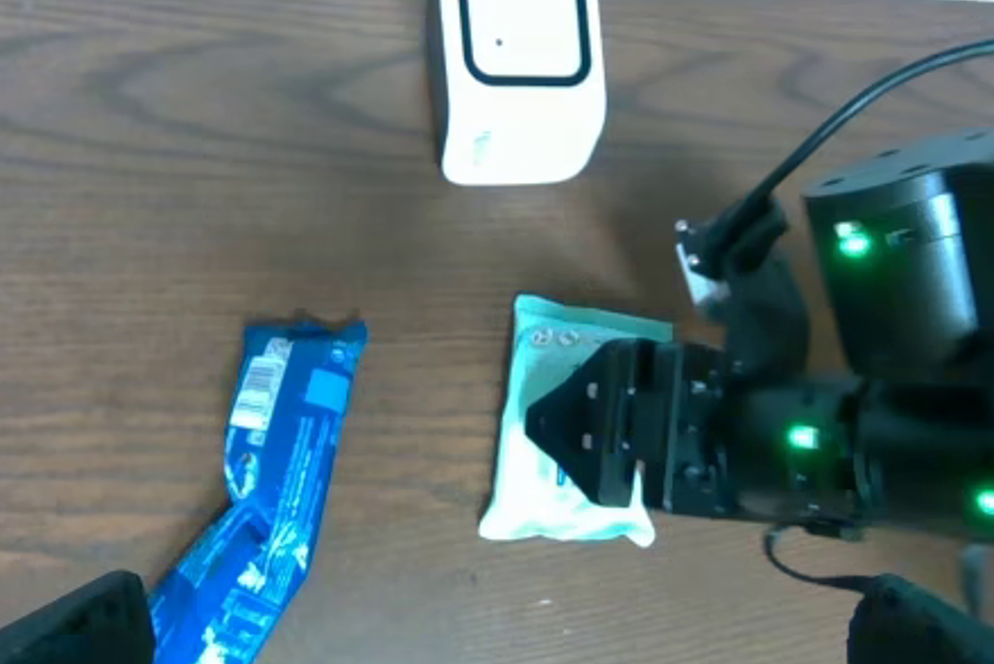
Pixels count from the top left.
[request] From the wrist camera view, is the blue packet on the gripper's left side?
Options: Yes | No
[reply] Yes
[request] Is the blue packet still farther away than 13 inches along the line the tool tip is pointing?
Options: No | Yes
[reply] No
